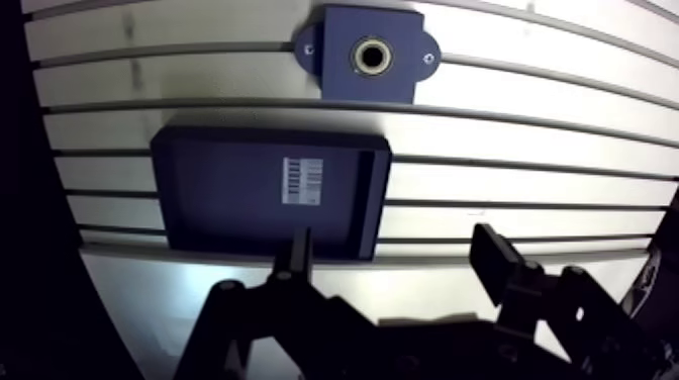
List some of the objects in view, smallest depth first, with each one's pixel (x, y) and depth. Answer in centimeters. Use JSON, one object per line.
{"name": "blue bearing block", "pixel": [357, 54], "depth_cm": 27.9}
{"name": "dark blue plastic tray", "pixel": [233, 190], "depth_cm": 36.6}

